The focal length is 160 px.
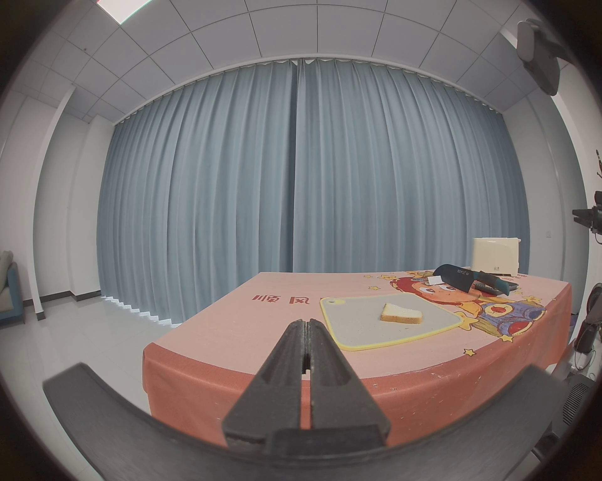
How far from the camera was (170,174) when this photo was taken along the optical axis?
1255 mm

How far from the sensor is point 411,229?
1.15 meters

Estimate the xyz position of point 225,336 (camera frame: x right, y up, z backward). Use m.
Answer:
(-0.117, -0.150, -0.219)

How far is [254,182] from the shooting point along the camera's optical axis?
3.944 feet

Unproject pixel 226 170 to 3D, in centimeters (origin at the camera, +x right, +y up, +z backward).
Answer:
(-62.6, 60.1, -124.8)

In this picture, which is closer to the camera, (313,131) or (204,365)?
(204,365)

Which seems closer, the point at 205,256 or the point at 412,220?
the point at 412,220

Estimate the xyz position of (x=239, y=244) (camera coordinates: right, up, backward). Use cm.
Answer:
(-48.4, -2.9, -124.0)

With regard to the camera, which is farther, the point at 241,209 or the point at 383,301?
the point at 241,209

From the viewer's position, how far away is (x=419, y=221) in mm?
1120

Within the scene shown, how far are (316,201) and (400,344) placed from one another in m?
1.10

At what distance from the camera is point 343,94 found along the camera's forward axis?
3.742ft

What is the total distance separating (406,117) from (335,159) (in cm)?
85.8

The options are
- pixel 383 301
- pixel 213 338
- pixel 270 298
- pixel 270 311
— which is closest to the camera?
pixel 213 338

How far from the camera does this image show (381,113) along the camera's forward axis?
1.14m

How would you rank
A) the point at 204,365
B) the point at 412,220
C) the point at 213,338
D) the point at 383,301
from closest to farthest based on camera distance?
the point at 204,365 < the point at 213,338 < the point at 383,301 < the point at 412,220

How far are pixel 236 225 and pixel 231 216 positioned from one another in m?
0.08

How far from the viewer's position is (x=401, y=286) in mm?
461

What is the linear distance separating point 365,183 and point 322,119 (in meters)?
0.64

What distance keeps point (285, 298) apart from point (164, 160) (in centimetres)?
191.6

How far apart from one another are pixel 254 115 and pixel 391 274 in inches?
64.05

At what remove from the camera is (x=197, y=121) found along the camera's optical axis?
1251 millimetres

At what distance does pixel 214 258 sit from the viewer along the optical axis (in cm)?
125.1
